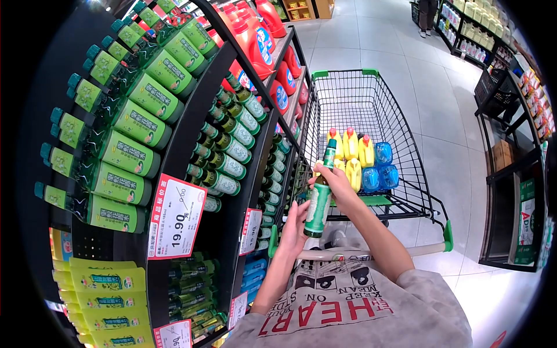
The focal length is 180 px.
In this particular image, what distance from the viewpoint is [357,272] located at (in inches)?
12.93

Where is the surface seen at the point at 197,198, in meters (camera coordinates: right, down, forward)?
(-0.164, 0.040, 0.294)

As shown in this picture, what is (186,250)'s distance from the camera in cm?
27.6

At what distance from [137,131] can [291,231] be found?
0.366m

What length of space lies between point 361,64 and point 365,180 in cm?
183.6

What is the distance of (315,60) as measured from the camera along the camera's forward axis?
6.279 ft

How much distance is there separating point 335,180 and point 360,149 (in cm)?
48.0

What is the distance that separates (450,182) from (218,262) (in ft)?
5.630

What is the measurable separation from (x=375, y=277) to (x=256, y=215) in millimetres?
374

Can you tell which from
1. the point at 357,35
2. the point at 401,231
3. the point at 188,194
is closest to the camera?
the point at 188,194

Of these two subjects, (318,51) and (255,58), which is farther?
(318,51)

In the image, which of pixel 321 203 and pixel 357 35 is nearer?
pixel 321 203

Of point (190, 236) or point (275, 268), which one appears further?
point (275, 268)

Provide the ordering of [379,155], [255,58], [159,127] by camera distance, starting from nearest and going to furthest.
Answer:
[159,127]
[255,58]
[379,155]

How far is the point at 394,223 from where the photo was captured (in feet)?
3.811

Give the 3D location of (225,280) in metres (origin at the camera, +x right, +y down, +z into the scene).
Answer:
(-0.196, 0.326, 0.466)

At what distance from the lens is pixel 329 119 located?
3.383 feet

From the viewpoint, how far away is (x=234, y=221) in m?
0.505

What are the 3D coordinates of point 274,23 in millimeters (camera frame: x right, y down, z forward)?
(-77, -893, 754)

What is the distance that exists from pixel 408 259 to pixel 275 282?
308 mm

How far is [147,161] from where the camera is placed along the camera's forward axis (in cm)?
21.9

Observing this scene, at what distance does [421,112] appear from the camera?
1.344 metres

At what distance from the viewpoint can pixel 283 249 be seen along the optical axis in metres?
0.388
